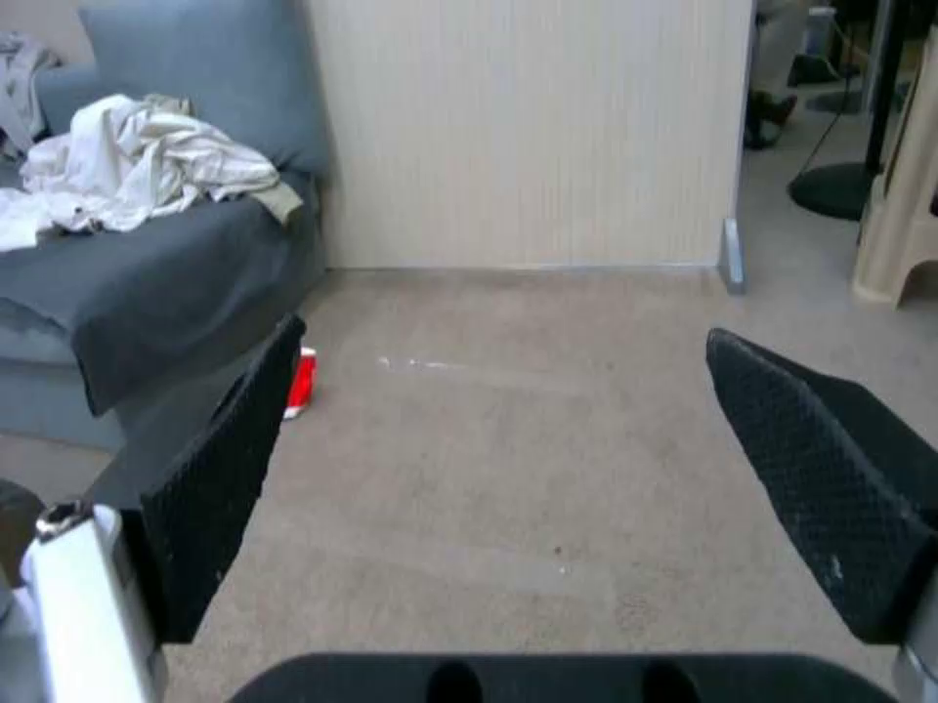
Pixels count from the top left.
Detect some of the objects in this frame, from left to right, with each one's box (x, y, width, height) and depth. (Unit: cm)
white crumpled cloth: [0, 95, 302, 156]; 113.9 cm
gray sofa: [0, 66, 324, 383]; 85.6 cm
blue-gray cushion: [35, 64, 80, 71]; 142.3 cm
blue-gray cushion: [80, 0, 248, 175]; 123.1 cm
beige partition panel: [306, 0, 445, 268]; 129.7 cm
black round stand base: [789, 163, 85, 59]; 146.3 cm
beige plastic stool: [853, 29, 85, 278]; 99.8 cm

